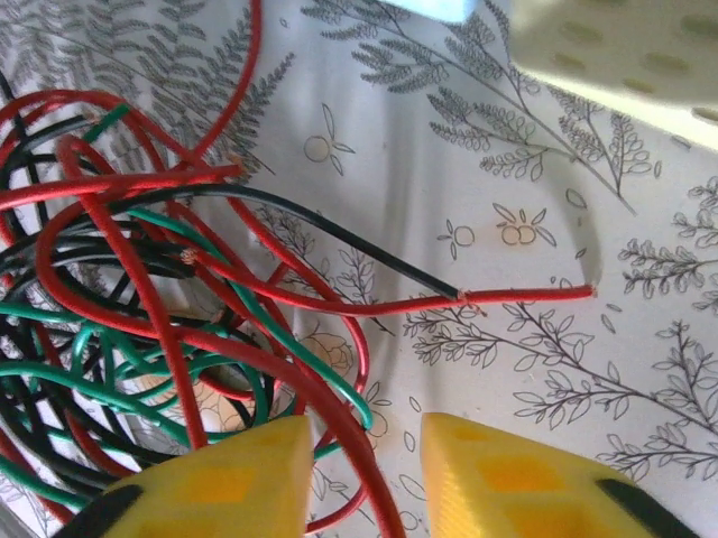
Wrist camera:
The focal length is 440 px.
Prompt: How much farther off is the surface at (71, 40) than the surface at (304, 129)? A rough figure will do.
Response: 2 cm

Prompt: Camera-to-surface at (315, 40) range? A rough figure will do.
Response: 13 cm

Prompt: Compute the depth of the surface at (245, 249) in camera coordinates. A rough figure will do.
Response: 15 cm

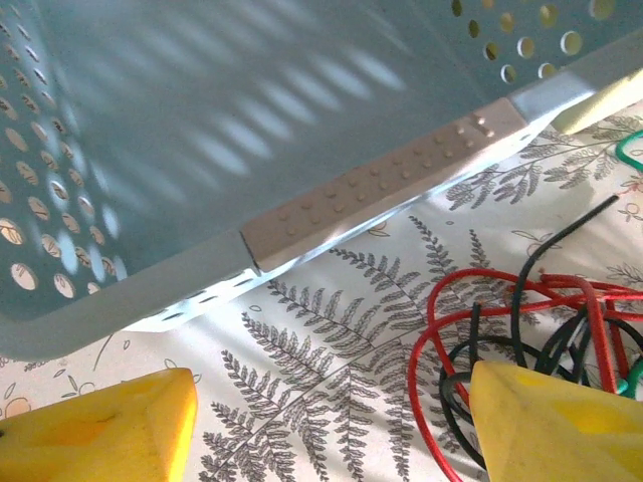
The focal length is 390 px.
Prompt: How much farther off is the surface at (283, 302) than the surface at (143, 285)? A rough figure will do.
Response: 8 cm

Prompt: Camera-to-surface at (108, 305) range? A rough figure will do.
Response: 9 cm

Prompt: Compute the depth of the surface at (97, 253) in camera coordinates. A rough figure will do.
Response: 15 cm

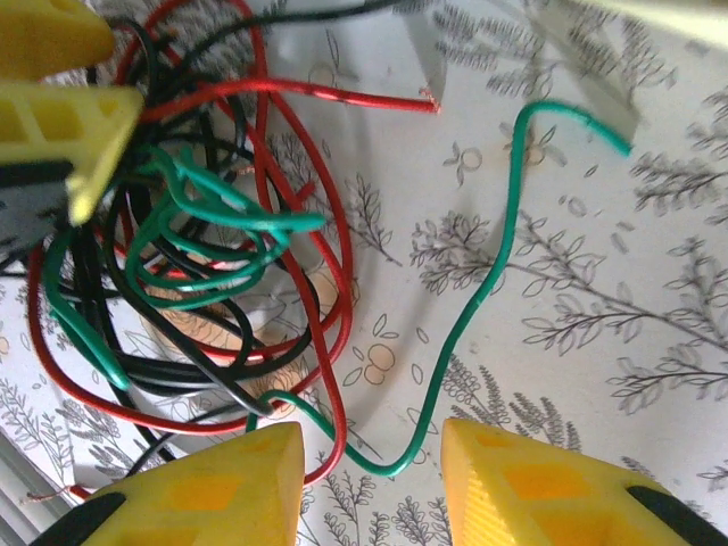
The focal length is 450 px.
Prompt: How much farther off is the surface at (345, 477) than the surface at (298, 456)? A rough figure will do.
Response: 6 cm

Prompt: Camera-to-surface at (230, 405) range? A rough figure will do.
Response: 16 cm

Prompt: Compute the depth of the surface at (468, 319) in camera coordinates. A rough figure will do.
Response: 13 cm

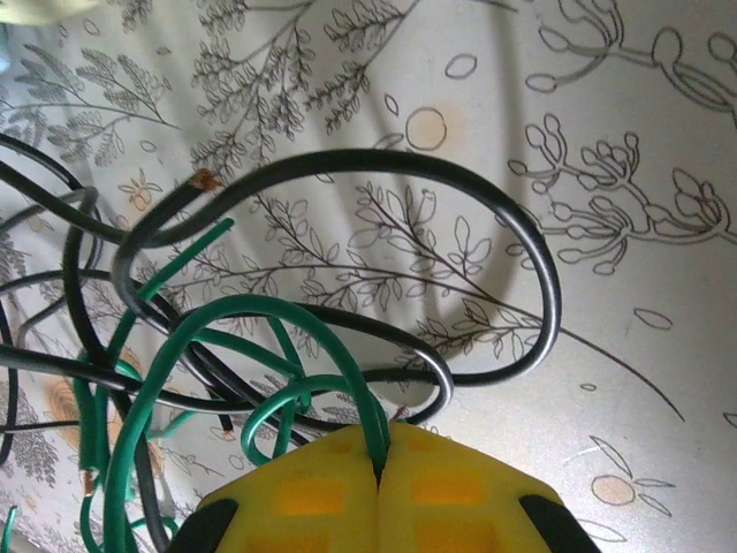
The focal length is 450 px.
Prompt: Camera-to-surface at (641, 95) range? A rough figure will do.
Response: 8 cm

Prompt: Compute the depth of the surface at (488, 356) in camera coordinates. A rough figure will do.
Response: 10 cm

